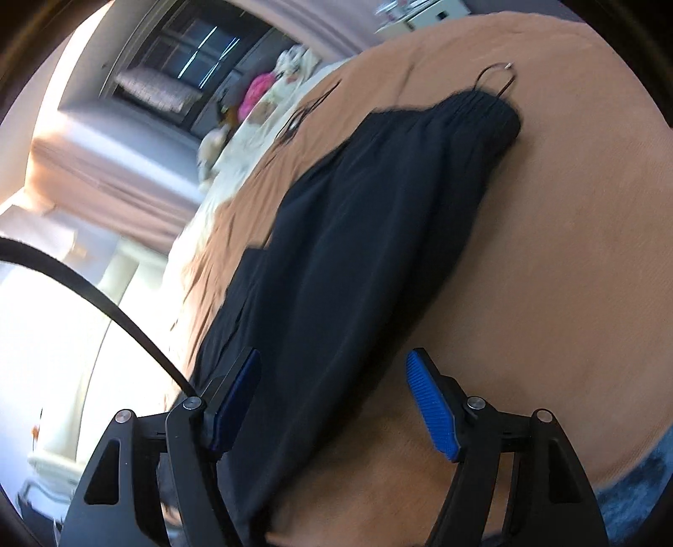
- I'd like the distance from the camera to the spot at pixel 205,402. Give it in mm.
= 70
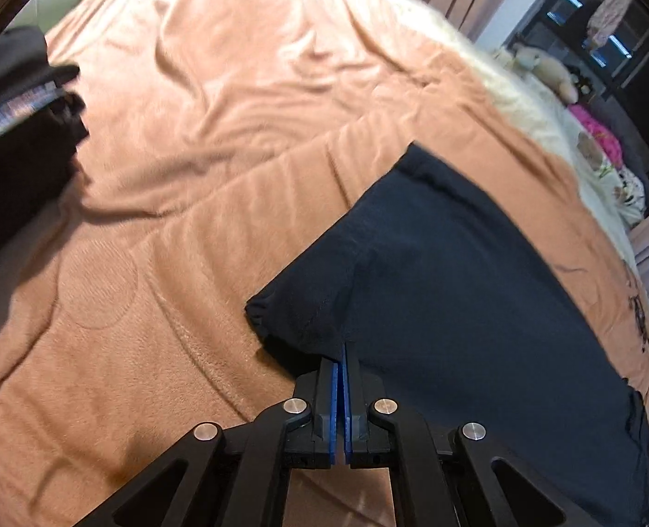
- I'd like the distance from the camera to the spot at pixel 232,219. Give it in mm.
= 156
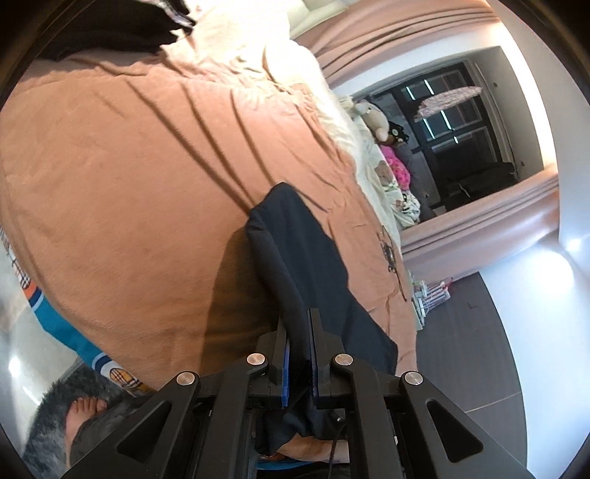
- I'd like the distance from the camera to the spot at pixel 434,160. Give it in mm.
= 2039
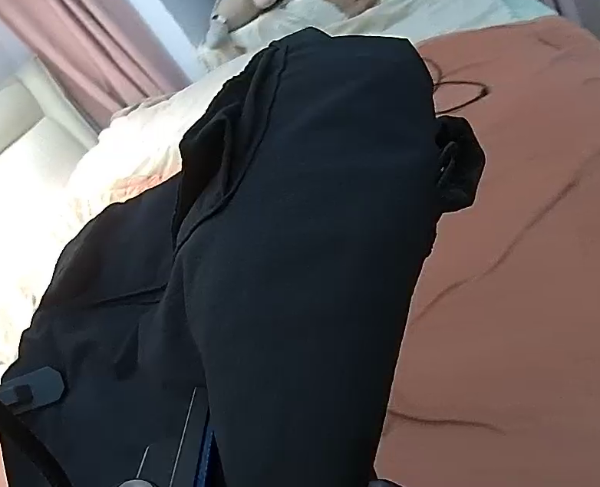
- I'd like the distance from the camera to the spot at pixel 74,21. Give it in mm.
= 1584
